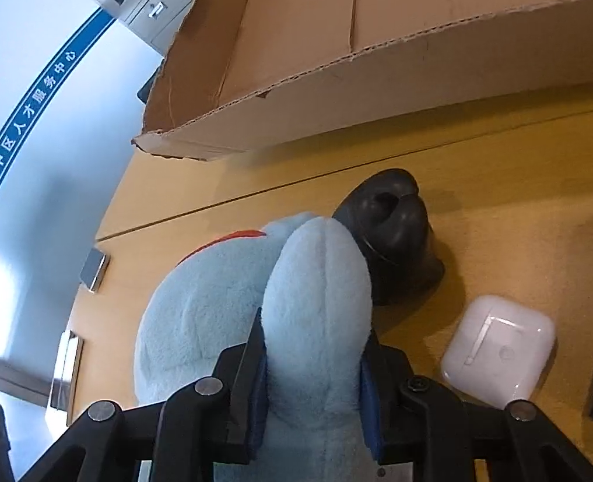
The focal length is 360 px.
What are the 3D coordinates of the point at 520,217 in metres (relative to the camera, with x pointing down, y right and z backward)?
(-0.012, 0.126, -0.174)

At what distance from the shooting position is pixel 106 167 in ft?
4.742

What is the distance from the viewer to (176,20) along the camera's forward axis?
4.155ft

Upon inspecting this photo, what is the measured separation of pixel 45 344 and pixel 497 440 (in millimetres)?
1695

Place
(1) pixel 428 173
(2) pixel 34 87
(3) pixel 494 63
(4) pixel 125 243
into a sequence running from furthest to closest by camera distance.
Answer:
(2) pixel 34 87 > (4) pixel 125 243 > (1) pixel 428 173 > (3) pixel 494 63

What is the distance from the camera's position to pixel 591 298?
133 mm

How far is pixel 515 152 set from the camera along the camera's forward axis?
188 millimetres

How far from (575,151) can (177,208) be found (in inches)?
17.77

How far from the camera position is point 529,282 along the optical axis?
159mm

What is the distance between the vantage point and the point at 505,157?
193 millimetres

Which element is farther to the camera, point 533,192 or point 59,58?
point 59,58

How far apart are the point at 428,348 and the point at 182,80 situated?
1.075 feet

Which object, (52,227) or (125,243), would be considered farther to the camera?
(52,227)

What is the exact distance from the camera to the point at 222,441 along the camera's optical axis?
66mm

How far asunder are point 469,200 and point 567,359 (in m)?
0.112

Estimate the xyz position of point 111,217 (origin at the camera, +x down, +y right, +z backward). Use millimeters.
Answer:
(-44, -391, -687)

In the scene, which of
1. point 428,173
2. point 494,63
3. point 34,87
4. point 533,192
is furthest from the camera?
point 34,87

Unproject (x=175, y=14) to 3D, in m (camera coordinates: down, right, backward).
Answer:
(-0.947, -0.525, -1.237)

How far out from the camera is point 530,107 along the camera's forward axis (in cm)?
18.9

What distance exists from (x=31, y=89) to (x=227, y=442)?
1588 mm

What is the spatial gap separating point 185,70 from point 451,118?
0.869 feet

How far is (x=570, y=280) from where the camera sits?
0.472 ft

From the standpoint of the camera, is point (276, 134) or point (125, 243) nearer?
point (276, 134)
